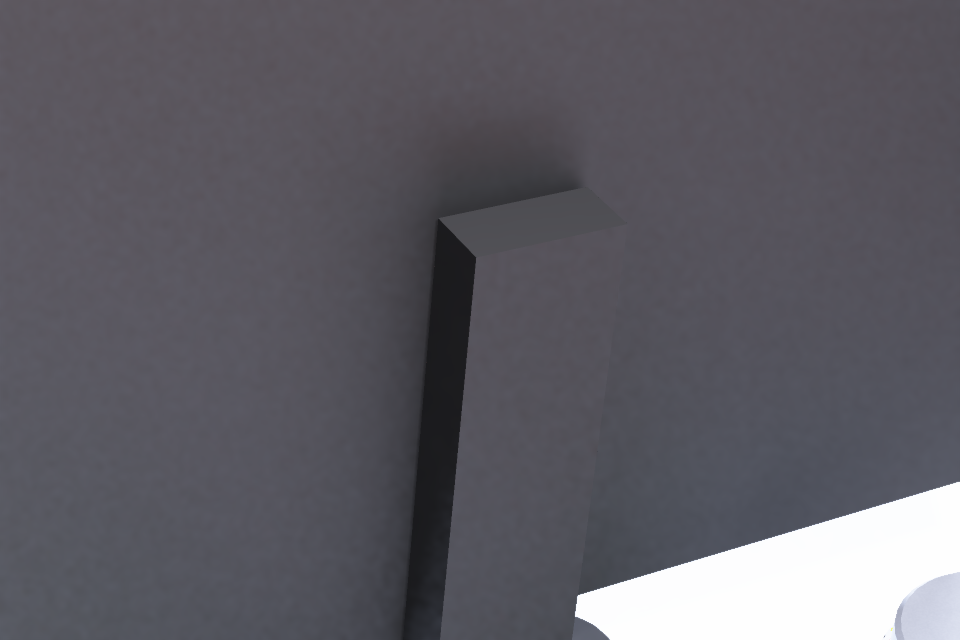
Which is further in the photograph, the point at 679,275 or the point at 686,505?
the point at 686,505

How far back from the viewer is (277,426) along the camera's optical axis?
2.544ft

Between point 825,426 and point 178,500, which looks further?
point 825,426

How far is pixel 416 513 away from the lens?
0.823 meters

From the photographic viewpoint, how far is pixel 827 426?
0.912m

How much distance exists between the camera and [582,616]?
1038 millimetres

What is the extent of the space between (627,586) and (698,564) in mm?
38

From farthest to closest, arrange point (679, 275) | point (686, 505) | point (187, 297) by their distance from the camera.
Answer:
point (686, 505)
point (679, 275)
point (187, 297)

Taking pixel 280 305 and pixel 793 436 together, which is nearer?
pixel 280 305

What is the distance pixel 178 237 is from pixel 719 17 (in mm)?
191

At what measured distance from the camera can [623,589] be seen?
3.462ft

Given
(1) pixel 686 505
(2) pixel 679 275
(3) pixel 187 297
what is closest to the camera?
(3) pixel 187 297

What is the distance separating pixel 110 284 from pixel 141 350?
1.10 inches

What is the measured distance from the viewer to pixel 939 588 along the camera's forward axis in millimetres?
891

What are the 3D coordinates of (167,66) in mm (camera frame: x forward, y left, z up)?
(683, 88, 72)

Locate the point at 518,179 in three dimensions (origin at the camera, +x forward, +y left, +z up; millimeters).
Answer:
(770, -12, 45)

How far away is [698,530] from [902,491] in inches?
3.91

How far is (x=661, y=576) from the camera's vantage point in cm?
106.5

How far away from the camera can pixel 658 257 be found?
820mm

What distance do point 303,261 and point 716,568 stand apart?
0.387m

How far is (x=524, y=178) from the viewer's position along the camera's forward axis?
771 mm

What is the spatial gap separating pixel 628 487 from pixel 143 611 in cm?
18.8

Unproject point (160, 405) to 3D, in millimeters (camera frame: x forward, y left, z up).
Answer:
(747, 99, -26)
